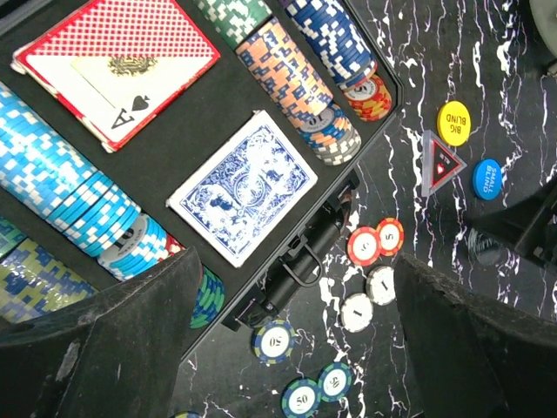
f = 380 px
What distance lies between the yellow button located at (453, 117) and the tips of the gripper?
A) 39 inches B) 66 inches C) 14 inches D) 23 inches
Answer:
C
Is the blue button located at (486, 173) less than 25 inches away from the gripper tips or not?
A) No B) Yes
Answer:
B
